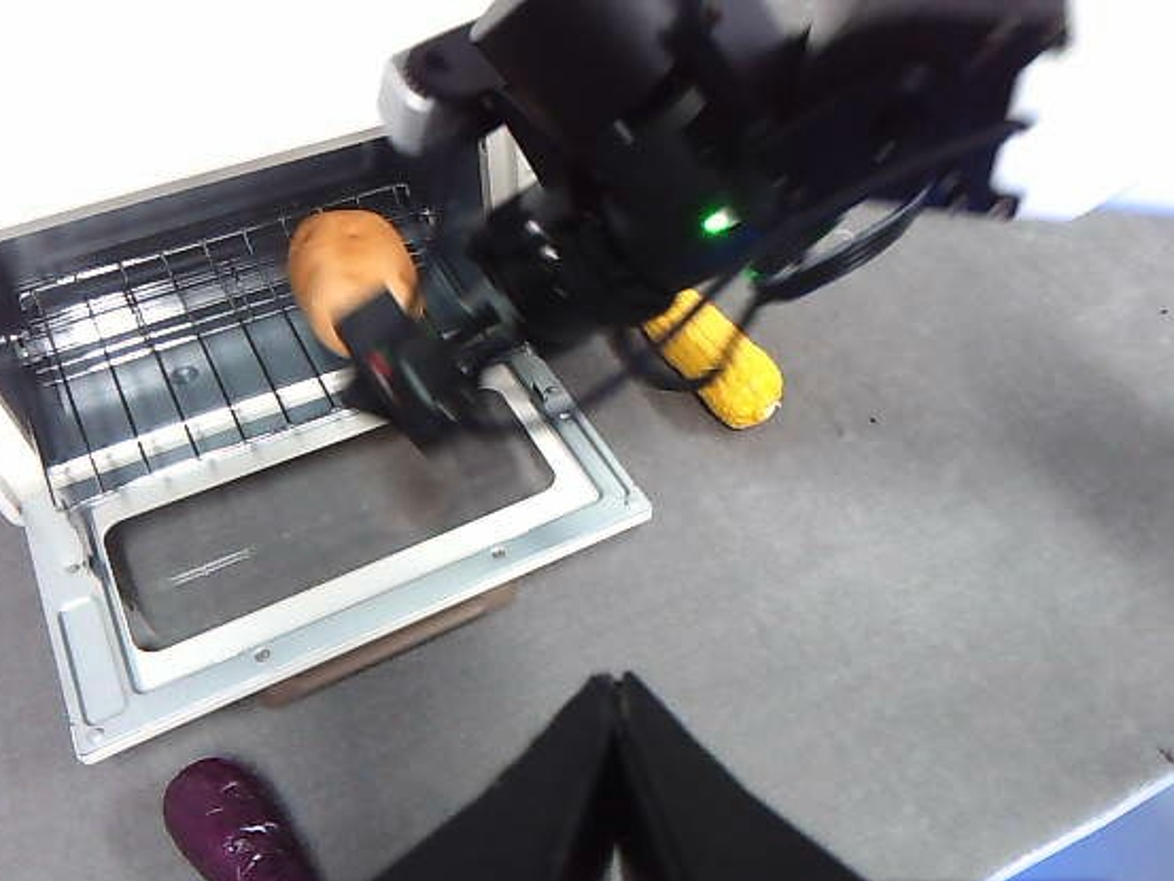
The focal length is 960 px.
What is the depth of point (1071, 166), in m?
0.282
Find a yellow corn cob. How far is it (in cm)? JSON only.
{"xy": [746, 393], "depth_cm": 57.2}
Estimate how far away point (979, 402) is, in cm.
62.0
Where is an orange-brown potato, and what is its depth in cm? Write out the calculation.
Location: (349, 255)
Endpoints: (298, 303), (404, 245)
Span in the image = sqrt((404 - 298)^2 + (303 - 245)^2) = 121 px
True span: about 6.1 cm
Distance = focal length * true span / span in the image = 960 * 6.1 / 121 = 48.4 cm
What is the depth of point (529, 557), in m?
0.495
